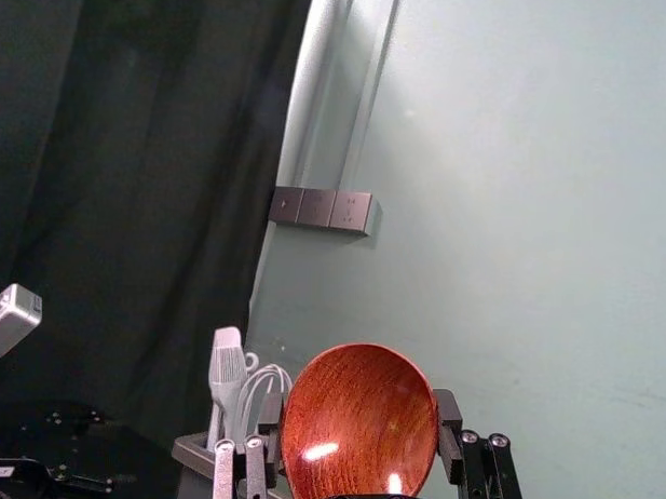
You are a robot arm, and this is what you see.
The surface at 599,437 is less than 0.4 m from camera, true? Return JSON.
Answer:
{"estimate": false}
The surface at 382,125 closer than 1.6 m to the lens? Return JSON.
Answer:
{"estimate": true}
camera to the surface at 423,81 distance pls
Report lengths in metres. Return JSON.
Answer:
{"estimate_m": 0.953}
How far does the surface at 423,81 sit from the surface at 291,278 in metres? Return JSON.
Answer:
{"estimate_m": 0.541}
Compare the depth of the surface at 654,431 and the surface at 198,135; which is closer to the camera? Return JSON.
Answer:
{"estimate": "surface at 654,431"}
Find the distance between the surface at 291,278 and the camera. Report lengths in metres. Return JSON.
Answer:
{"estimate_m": 1.017}
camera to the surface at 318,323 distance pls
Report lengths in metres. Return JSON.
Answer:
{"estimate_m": 0.958}
